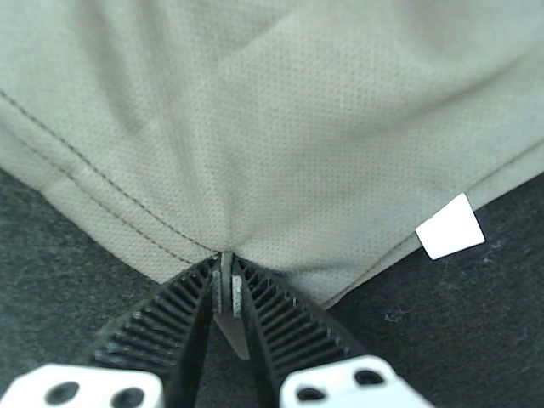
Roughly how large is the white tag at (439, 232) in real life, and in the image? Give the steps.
Physical span ≈ 2.1 cm
Endpoints: (420, 241), (474, 217)
Apparent span = sqrt((474 - 420)^2 + (241 - 217)^2) = 59 px
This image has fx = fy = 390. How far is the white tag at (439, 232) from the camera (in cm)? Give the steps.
Depth = focal length * physical span / apparent span = 390 * 2.1 / 59 = 13.9 cm
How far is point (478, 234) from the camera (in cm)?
13.8
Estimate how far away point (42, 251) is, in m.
0.138
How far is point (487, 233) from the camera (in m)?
0.136
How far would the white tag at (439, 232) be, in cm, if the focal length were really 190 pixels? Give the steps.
Depth = focal length * physical span / apparent span = 190 * 2.1 / 59 = 6.8 cm
